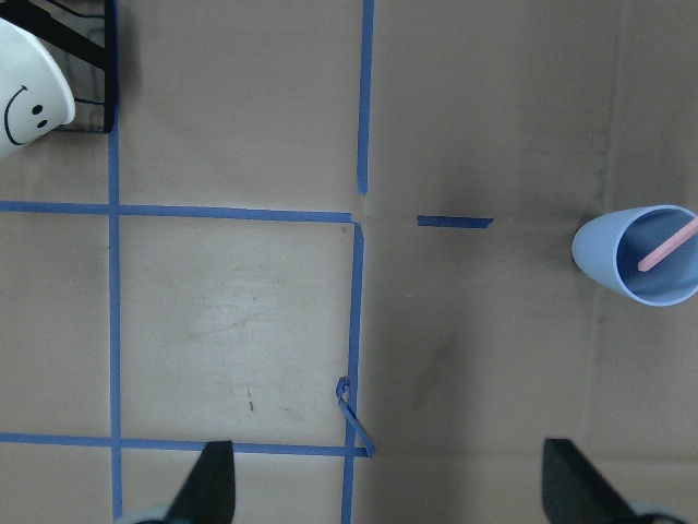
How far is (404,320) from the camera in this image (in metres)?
0.50

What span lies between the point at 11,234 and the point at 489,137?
473mm

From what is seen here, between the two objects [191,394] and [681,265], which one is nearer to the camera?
[681,265]

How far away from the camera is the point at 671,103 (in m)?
0.47

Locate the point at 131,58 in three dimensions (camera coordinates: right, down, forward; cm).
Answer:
(-20.9, -19.1, 47.4)

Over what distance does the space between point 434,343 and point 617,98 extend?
29.1 centimetres

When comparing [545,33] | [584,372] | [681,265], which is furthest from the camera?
[584,372]

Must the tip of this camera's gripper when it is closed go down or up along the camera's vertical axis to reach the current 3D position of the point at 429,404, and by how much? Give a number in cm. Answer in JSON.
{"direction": "down", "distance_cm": 8.6}

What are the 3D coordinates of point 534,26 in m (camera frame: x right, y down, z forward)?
(0.168, -0.218, 0.468)

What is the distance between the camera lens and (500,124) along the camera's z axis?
47.9cm

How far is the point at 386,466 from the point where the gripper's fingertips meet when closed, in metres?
0.39

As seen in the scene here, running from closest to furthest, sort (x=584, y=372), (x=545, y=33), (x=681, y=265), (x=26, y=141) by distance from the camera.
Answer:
(x=26, y=141), (x=681, y=265), (x=545, y=33), (x=584, y=372)

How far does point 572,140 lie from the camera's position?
0.48 meters

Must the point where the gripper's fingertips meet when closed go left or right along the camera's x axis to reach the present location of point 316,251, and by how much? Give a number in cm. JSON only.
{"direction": "left", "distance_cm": 4.8}

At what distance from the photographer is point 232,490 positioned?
145 mm

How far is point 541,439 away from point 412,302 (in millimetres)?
194

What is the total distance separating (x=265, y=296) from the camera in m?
0.50

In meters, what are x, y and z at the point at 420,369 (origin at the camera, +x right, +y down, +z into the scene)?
(0.067, 0.108, 0.506)

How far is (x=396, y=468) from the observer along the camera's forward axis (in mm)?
517

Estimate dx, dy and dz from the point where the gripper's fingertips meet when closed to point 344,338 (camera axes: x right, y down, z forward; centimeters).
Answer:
(-2.1, 1.9, 34.2)

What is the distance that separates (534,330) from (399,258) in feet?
0.50

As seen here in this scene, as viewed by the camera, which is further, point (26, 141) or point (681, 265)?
point (681, 265)

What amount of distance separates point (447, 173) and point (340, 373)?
224mm

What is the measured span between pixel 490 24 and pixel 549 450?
0.43 metres

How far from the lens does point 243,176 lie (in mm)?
485

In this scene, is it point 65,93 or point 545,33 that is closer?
point 65,93

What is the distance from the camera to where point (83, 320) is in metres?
0.50
